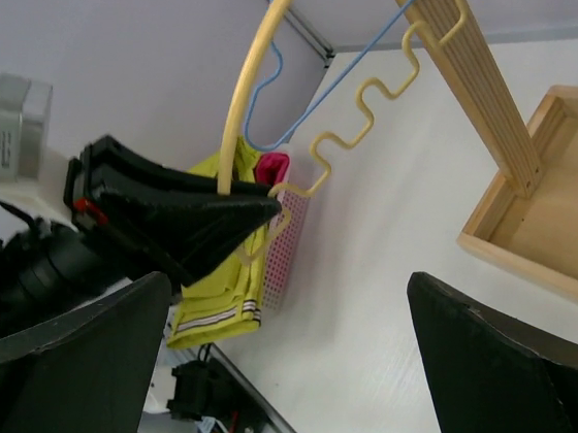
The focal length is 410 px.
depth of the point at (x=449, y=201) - 0.594 meters
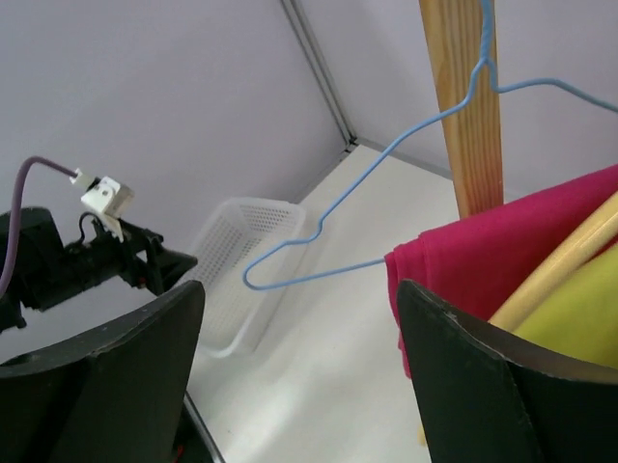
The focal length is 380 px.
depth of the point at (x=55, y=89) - 0.628 meters
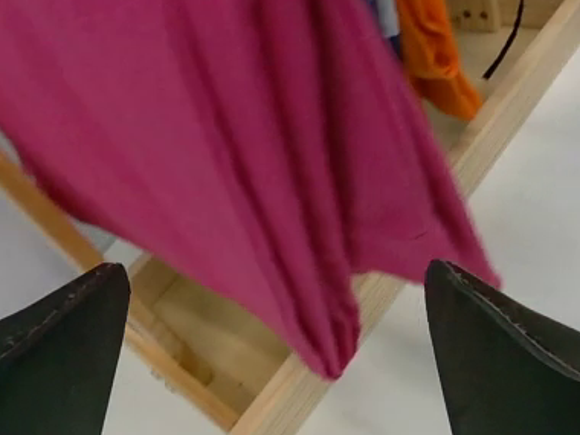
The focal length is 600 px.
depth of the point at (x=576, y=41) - 0.638 meters
